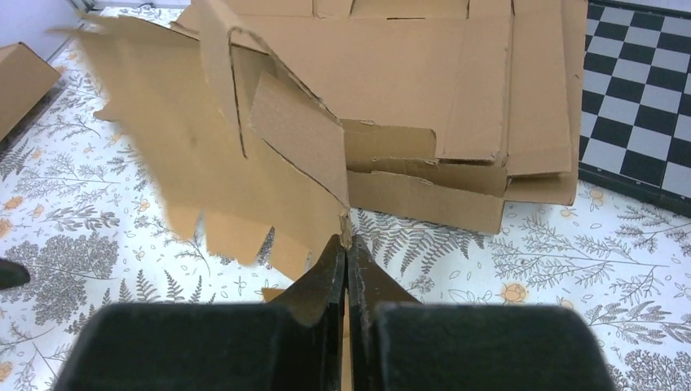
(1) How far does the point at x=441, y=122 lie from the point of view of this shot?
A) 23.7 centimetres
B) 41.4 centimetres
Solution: B
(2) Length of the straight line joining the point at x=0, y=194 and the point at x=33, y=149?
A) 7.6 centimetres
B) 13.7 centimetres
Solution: A
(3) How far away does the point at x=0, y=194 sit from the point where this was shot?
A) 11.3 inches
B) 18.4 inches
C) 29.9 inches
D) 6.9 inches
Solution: B
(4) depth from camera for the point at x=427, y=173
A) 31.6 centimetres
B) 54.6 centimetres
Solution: A
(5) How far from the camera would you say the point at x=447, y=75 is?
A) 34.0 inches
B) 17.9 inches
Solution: B
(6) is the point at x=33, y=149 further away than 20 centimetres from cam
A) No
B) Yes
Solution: B
